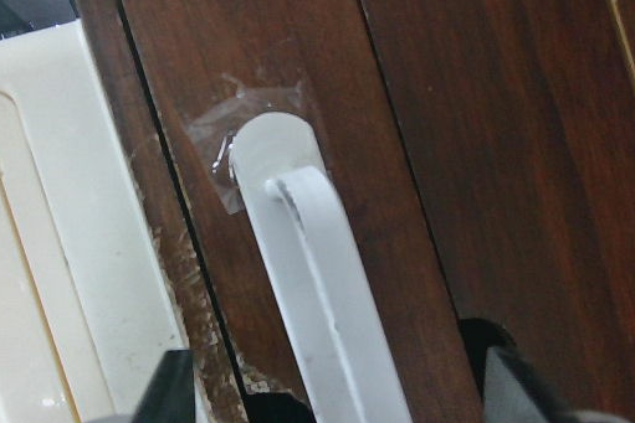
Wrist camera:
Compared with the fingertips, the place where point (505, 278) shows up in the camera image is higher.
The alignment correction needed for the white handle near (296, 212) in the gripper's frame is 12 millimeters left and 37 millimeters up.
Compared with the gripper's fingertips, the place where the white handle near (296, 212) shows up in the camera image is higher.
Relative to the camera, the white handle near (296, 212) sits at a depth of 166 millimeters.
